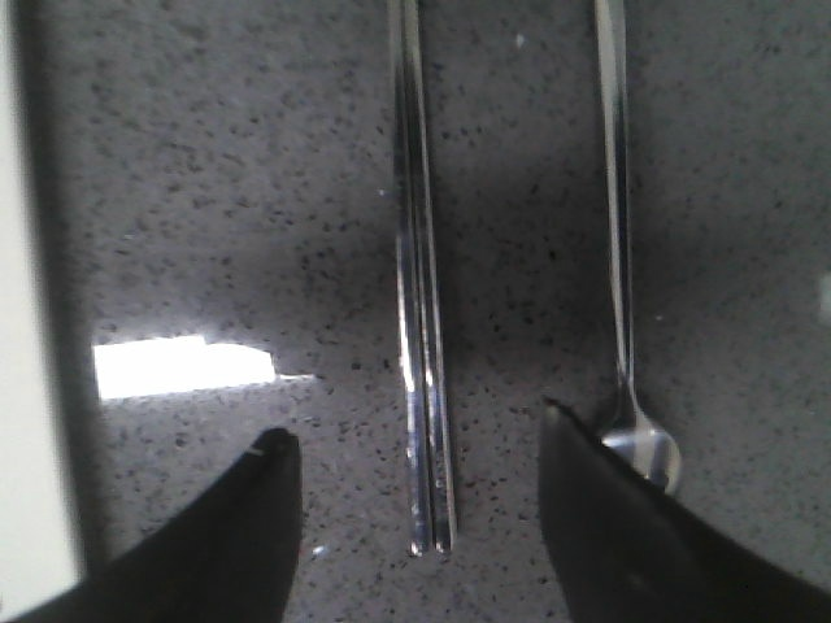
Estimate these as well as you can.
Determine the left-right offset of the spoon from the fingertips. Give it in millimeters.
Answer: 65 mm to the right
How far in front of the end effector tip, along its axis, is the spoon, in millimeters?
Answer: 73 mm
